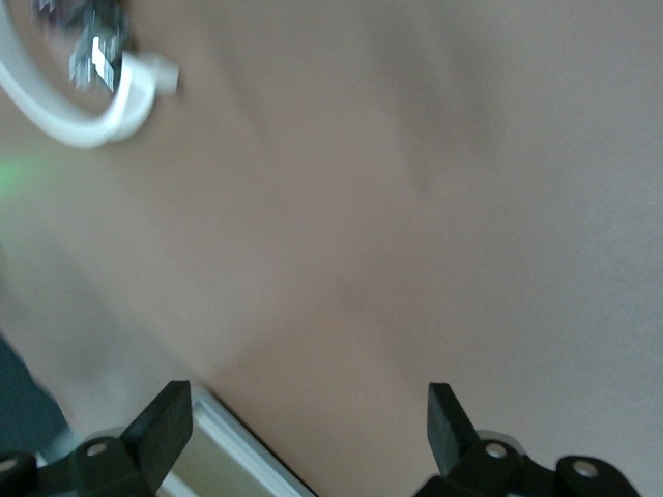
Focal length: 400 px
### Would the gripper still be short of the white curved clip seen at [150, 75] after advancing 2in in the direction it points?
yes

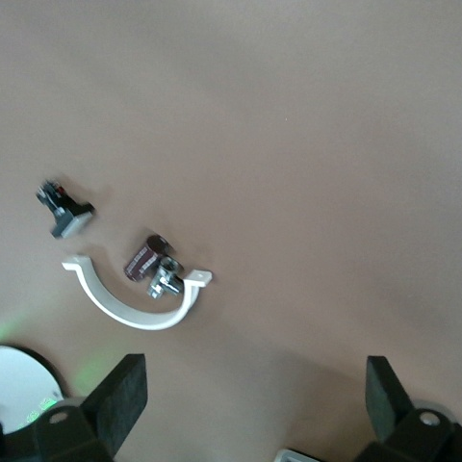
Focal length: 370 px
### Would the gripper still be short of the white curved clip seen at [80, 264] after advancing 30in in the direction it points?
no

